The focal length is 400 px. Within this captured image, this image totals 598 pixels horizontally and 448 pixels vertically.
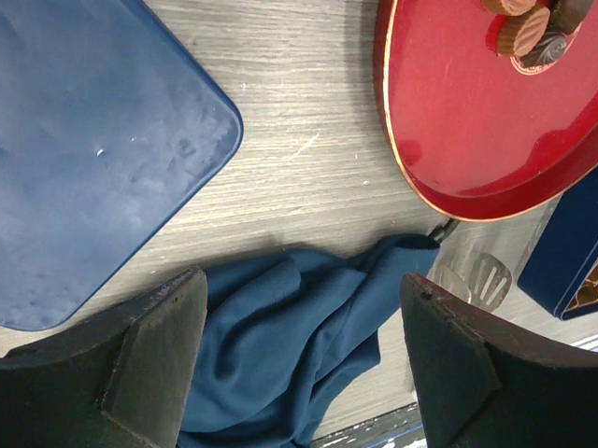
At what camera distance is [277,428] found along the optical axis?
0.328m

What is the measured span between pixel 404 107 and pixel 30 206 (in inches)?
9.03

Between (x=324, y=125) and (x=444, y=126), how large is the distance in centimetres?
9.9

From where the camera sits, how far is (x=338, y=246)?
0.323 metres

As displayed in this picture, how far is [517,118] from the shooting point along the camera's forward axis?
1.062ft

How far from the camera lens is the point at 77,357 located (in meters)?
0.068

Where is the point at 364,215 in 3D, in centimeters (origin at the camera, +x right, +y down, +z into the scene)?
(5.2, -0.7, 31.5)

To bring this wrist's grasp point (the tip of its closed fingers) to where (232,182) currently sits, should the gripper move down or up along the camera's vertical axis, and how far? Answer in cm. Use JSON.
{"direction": "up", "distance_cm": 4.5}

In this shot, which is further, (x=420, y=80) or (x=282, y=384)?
(x=282, y=384)

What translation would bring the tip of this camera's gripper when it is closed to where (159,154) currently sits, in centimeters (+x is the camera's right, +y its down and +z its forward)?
(-7.6, -5.6, 6.9)

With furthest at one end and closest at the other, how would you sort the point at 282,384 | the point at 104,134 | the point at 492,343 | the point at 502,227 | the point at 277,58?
the point at 502,227, the point at 282,384, the point at 277,58, the point at 104,134, the point at 492,343

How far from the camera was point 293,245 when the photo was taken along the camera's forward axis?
11.94 inches

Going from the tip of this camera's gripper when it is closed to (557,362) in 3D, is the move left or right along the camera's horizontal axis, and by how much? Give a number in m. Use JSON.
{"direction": "right", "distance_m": 0.038}

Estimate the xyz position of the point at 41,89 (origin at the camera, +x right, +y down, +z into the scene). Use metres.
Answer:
(-0.116, -0.061, 0.183)

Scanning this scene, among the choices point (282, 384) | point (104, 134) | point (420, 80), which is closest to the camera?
point (104, 134)

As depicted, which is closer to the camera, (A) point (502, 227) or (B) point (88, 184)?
(B) point (88, 184)

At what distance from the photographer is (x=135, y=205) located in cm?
22.8

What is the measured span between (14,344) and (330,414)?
332mm

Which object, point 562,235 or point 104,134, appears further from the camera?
point 562,235

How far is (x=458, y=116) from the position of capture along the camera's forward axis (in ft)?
0.976

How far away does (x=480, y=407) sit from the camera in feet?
0.256

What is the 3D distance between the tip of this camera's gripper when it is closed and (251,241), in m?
0.140

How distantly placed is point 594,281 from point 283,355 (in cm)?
36.4

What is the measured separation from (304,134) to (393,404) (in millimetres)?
409

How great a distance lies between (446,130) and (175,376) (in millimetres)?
262

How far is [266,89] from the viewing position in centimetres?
23.2

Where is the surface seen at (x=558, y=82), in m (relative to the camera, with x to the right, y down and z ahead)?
(0.211, -0.115, 0.322)
